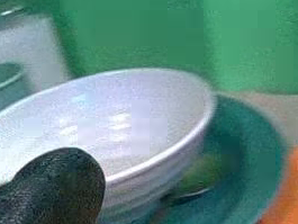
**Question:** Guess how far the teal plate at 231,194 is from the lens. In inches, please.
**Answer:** 10.7 inches.

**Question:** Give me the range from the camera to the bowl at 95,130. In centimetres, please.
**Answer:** 33.2 centimetres.

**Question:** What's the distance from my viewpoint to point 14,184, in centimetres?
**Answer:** 8.2 centimetres.

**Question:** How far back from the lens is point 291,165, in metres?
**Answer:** 0.297 metres.

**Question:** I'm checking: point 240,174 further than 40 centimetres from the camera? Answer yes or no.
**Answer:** No.

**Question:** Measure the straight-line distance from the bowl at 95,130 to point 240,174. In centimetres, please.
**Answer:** 10.9 centimetres.

